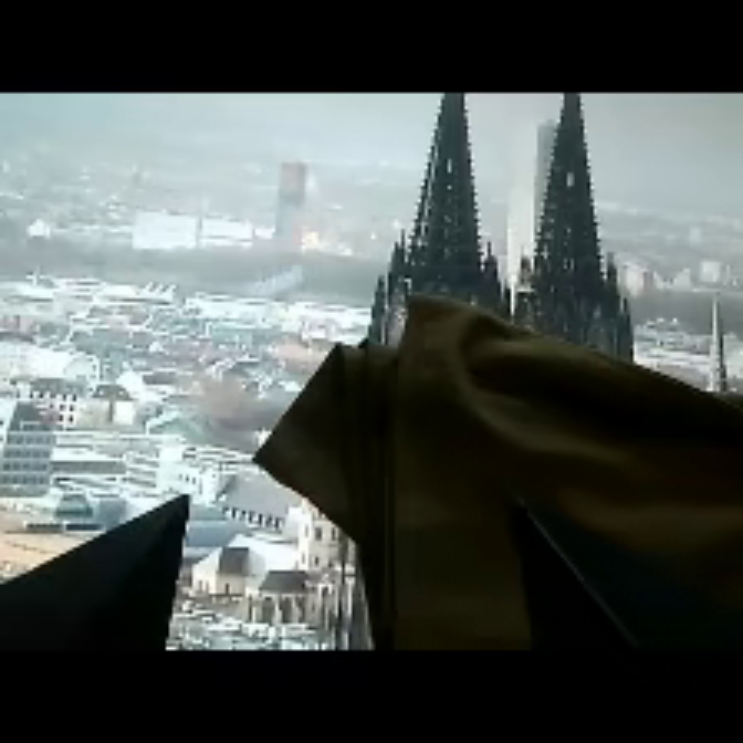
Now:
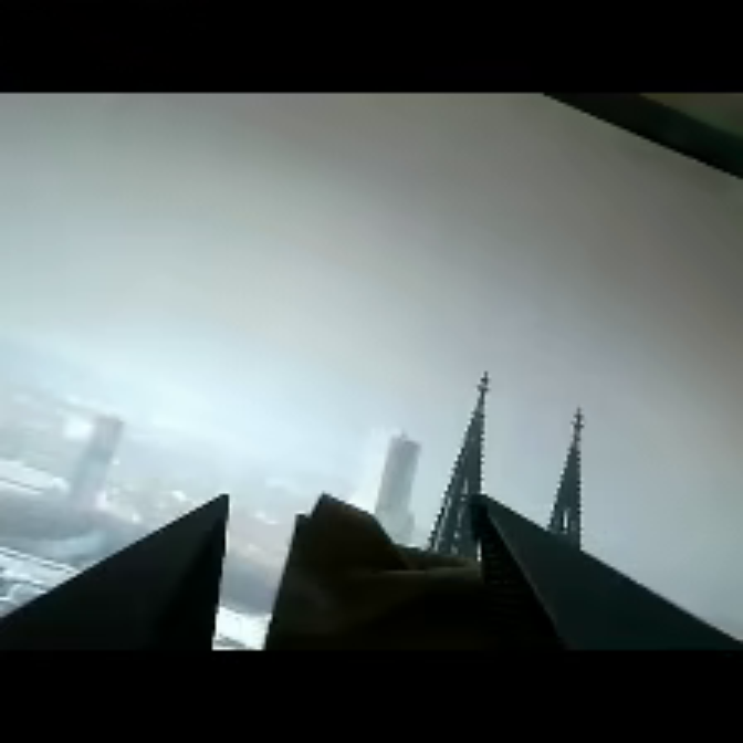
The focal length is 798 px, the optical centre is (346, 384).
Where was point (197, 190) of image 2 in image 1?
out of view
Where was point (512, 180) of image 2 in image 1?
out of view
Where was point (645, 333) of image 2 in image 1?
out of view
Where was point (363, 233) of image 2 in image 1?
out of view
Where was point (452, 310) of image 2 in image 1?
out of view
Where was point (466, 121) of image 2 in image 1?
out of view
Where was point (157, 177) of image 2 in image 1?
out of view
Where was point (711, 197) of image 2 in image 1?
out of view
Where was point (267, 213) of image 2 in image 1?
out of view
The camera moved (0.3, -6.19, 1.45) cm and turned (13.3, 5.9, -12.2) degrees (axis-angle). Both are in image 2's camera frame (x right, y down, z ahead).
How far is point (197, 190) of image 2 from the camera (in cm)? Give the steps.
In image 1: out of view, so can't triangulate
Depth ~ 48.4 cm
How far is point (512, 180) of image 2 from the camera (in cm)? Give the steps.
In image 1: out of view, so can't triangulate
Depth ~ 52.8 cm
